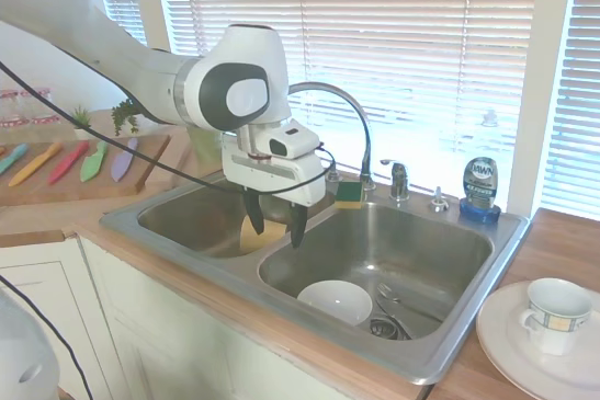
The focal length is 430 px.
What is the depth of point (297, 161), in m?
0.622
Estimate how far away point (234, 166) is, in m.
0.719
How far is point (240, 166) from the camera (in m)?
0.708
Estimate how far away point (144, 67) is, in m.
0.556
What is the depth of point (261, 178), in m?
0.686
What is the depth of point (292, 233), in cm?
70.5
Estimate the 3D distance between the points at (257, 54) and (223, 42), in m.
0.045
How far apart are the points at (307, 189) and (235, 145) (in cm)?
15.9
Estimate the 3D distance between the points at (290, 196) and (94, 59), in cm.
30.5
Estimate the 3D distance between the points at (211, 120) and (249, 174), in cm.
18.5
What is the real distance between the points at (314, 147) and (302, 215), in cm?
12.3
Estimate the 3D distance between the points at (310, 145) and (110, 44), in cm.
27.6
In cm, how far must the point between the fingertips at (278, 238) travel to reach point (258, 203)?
7.0
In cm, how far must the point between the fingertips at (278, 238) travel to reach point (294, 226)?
7.3
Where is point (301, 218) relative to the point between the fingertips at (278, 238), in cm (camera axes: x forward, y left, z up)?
-5.4, -4.6, 3.7
